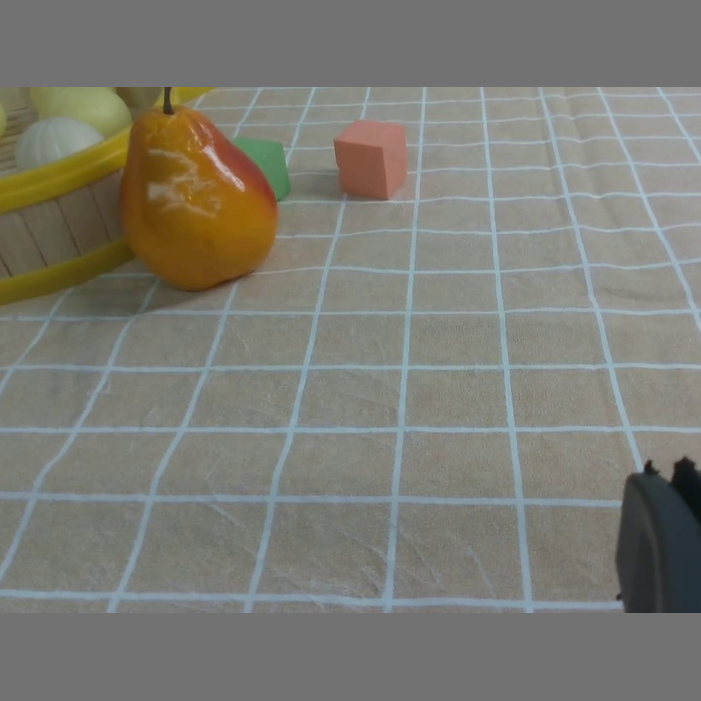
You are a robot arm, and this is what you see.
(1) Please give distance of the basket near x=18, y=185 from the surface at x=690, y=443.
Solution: distance from the basket near x=18, y=185 to the surface at x=690, y=443 is roughly 35.1 centimetres
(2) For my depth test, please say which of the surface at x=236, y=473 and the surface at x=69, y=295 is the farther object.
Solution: Ranking the surface at x=236, y=473 and the surface at x=69, y=295 by depth, the farther comes out as the surface at x=69, y=295.
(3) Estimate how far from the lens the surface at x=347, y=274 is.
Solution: In this image, the depth of the surface at x=347, y=274 is roughly 38.5 centimetres.
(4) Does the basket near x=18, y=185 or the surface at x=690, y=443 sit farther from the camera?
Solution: Measured from the camera, the farther of the basket near x=18, y=185 and the surface at x=690, y=443 is the basket near x=18, y=185.
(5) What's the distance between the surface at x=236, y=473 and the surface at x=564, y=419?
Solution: The segment joining the surface at x=236, y=473 and the surface at x=564, y=419 has a length of 14.4 centimetres.
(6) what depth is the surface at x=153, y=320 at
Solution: From where the picture was taken, the surface at x=153, y=320 is about 37.2 centimetres away.
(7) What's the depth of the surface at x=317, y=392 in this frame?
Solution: From where the picture was taken, the surface at x=317, y=392 is about 31.7 centimetres away.
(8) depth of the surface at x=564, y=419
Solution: In camera coordinates, the surface at x=564, y=419 has a depth of 28.5 centimetres.
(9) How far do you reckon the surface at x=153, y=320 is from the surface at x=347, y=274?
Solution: The vector from the surface at x=153, y=320 to the surface at x=347, y=274 has a length of 10.9 centimetres.
